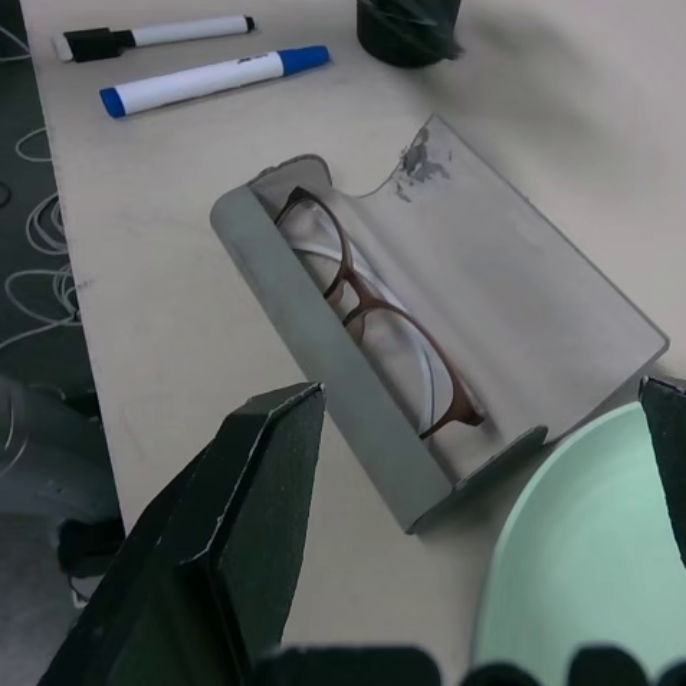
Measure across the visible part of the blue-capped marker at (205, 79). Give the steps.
Physical size ~ 13.5 cm
Opposite edges: (105, 104), (327, 49)
Size in pixels = sqrt((327 - 105)**2 + (104 - 49)**2) = 229 px
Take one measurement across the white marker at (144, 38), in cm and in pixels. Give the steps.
Physical size ~ 11.6 cm
Opposite edges: (55, 49), (253, 25)
Size in pixels = sqrt((253 - 55)**2 + (49 - 25)**2) = 199 px
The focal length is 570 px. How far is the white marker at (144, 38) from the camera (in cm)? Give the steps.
Depth = focal length * physical size / size in pixels = 570 * 11.6 / 199 = 33.2 cm
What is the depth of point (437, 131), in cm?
33.1
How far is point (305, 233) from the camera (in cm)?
25.6
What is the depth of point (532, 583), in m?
0.178
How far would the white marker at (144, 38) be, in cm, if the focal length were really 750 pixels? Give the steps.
Depth = focal length * physical size / size in pixels = 750 * 11.6 / 199 = 43.7 cm
